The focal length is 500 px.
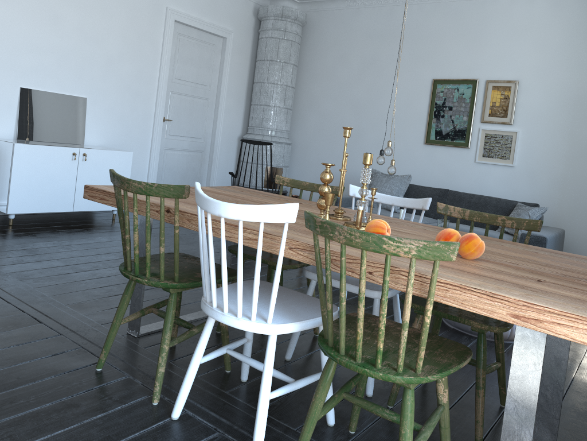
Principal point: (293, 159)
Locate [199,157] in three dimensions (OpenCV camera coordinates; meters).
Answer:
(-1.28, -0.04, 6.90)

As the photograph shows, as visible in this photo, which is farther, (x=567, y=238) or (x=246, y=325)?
(x=567, y=238)

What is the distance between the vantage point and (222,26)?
688 centimetres

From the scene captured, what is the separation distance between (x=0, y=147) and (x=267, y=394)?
393 cm

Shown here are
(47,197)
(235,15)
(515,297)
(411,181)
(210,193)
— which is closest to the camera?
(515,297)

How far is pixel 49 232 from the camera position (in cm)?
439

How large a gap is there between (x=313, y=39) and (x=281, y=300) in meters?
5.99

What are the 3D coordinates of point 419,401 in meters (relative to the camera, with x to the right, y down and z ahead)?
(0.53, 1.02, 2.15)

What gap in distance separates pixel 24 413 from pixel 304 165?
581cm

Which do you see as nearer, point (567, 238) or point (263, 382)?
point (263, 382)

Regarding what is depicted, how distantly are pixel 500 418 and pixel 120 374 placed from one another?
157 cm

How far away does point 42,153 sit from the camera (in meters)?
4.54

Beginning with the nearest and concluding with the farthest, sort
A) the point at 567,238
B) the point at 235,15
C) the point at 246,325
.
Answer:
the point at 246,325 < the point at 567,238 < the point at 235,15

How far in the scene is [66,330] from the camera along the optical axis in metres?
2.42

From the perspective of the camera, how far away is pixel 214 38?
6.85 metres

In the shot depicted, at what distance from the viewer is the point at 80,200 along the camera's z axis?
16.0 feet

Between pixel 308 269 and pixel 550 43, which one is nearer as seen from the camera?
pixel 308 269

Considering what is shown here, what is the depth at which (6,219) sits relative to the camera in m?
4.69

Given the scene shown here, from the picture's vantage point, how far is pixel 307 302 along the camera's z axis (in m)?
1.87

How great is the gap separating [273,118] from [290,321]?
18.2 feet

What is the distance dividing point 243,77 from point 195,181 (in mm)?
1660

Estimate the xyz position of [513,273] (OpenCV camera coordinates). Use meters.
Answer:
(0.66, 0.34, 1.52)

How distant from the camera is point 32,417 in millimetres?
1700
